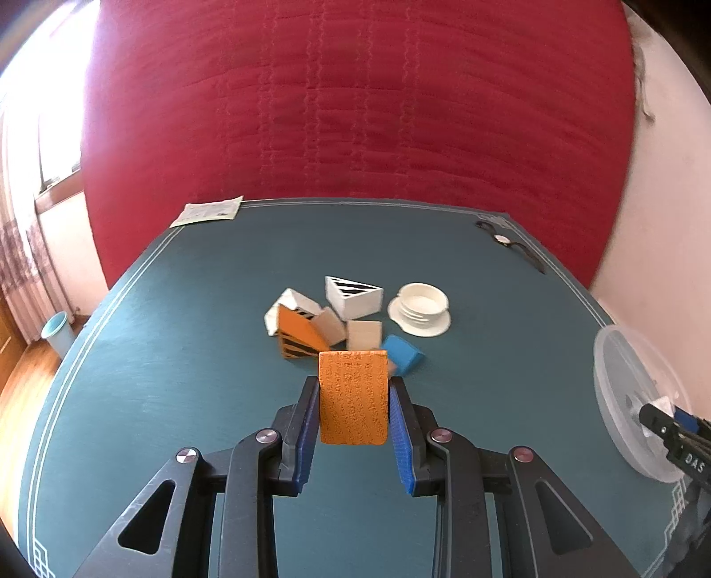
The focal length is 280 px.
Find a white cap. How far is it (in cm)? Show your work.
Pixel: (420, 309)
Edge pixels: (387, 310), (449, 310)
Apparent size = 449 - 387 = 62 px
Real size ≈ 6.3 cm
Distance = focal length × real size / apparent size = 280 × 6.3 / 62 = 28.5 cm
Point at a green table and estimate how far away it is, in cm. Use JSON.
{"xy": [178, 334], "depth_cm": 24.2}
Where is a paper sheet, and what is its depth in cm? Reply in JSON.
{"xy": [209, 211], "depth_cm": 47.4}
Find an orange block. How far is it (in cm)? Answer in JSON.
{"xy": [353, 396], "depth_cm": 10.8}
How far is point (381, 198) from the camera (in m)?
0.58
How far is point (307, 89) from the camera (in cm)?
41.6
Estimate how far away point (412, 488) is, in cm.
6.4
